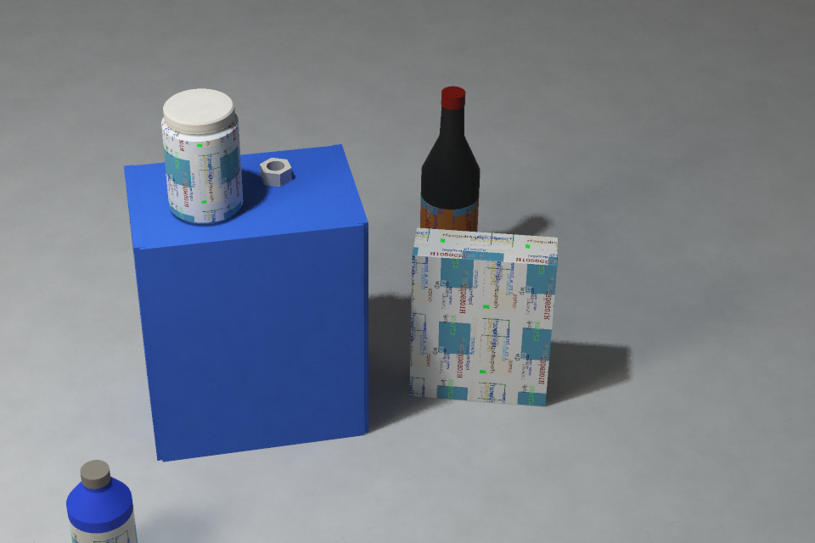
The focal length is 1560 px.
How far does the camera sit from the jar at <202, 156>?
1.64 m from the camera.
Camera distance of the spot at <36, 181>?
It's 2.32 m away.
Camera-to-nut at <276, 172> range?
Close to 1.75 m.
How far is the box at <481, 316> from where the picture was taken?
It's about 1.86 m away.
